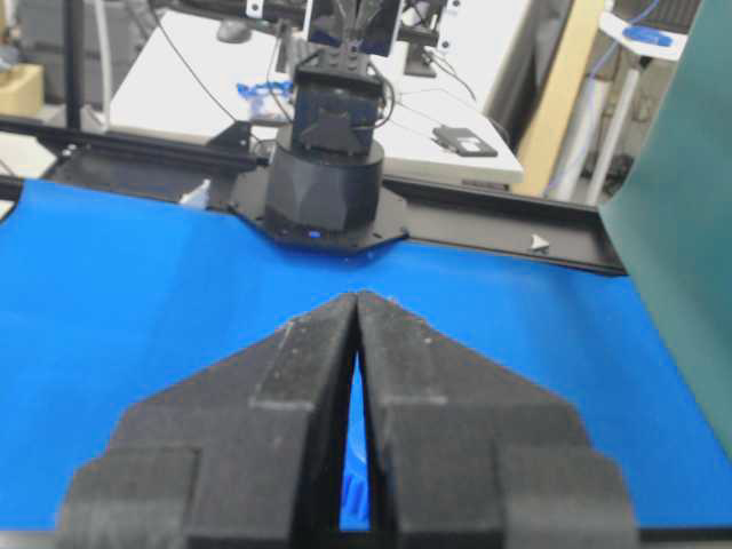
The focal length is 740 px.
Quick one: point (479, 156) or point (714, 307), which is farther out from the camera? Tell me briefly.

Point (479, 156), I'd say.

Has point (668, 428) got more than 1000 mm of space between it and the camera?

nope

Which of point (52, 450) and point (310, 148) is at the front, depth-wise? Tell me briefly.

Point (52, 450), by the look of it.

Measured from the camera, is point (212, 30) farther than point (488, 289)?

yep

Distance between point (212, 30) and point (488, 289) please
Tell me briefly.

1021 mm or so.

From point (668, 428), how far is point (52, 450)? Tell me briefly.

That's roughly 479 mm.

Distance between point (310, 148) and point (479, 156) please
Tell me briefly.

That's roughly 454 mm.

